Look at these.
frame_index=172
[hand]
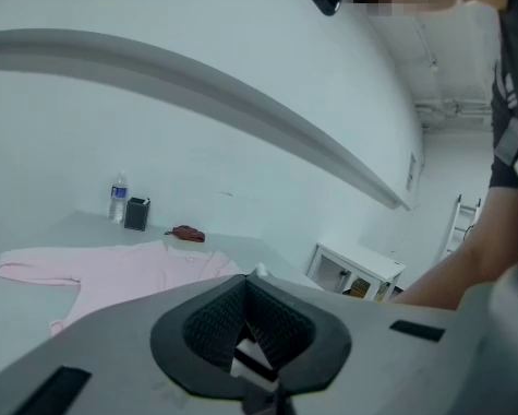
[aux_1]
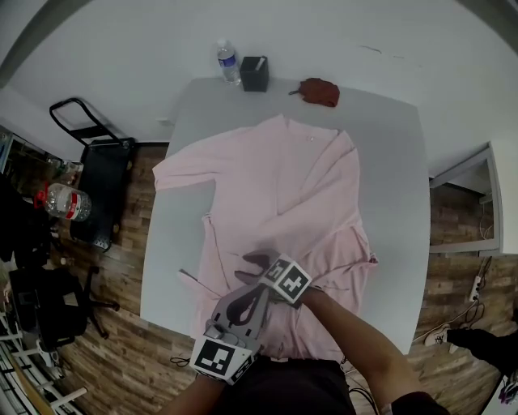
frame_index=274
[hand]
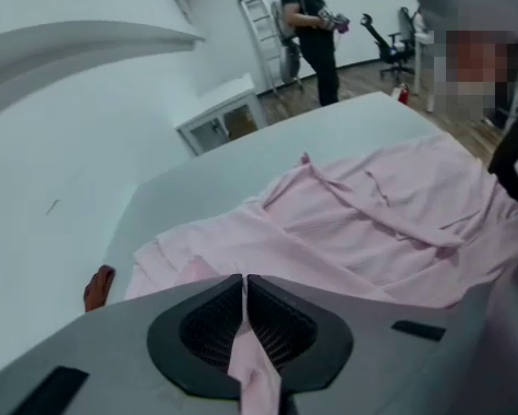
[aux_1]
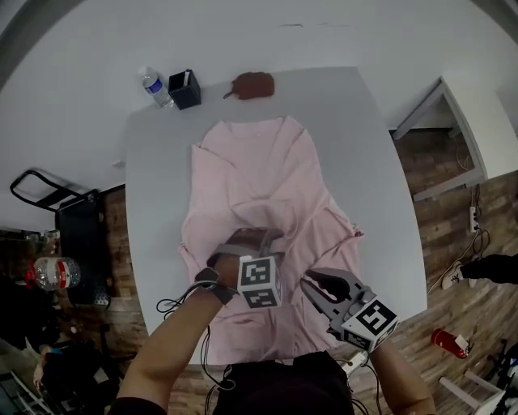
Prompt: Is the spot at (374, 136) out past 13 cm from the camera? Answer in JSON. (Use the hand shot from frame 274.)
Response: {"result": true}

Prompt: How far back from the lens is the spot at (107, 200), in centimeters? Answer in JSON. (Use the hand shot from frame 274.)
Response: {"result_cm": 45.7}

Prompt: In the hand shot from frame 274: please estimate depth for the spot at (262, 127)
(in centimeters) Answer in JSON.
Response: {"result_cm": 104.7}

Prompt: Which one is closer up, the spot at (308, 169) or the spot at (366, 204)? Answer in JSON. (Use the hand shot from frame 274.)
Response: {"result": "spot at (366, 204)"}

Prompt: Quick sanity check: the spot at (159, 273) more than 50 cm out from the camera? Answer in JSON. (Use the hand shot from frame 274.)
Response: {"result": false}

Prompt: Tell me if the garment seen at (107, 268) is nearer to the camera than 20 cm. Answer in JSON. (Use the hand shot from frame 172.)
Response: {"result": false}

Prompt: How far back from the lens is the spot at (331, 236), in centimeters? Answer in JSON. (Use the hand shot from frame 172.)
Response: {"result_cm": 145.0}

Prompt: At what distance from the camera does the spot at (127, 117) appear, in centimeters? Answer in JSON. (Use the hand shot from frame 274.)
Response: {"result_cm": 58.3}

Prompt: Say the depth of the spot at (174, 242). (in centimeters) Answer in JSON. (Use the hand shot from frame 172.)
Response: {"result_cm": 62.4}

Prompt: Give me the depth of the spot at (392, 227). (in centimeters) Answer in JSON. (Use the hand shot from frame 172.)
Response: {"result_cm": 243.3}

